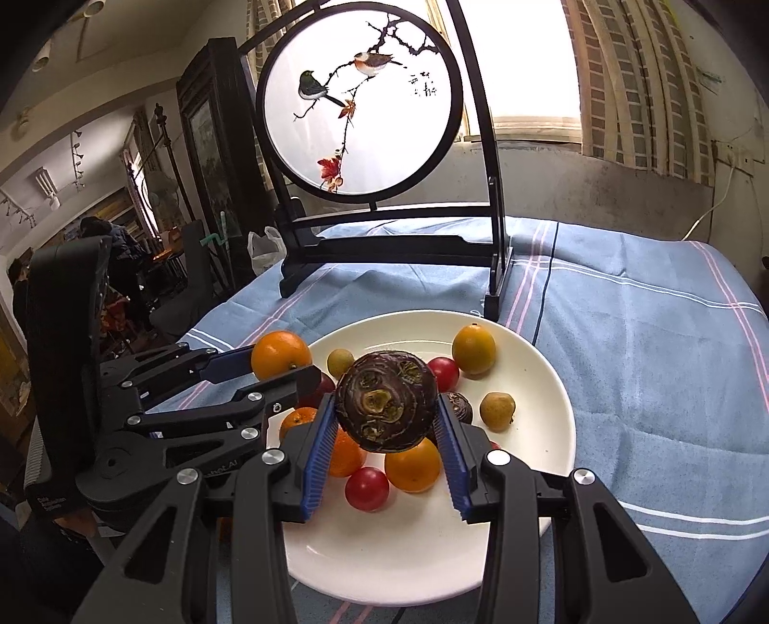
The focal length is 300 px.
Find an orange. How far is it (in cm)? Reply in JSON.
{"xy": [279, 352], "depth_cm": 16.2}
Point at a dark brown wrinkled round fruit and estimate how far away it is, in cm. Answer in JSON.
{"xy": [388, 393], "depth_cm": 11.0}
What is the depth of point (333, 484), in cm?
19.8
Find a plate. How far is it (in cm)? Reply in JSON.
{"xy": [409, 553], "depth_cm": 14.5}
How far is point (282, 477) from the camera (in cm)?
7.0
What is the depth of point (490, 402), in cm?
19.9
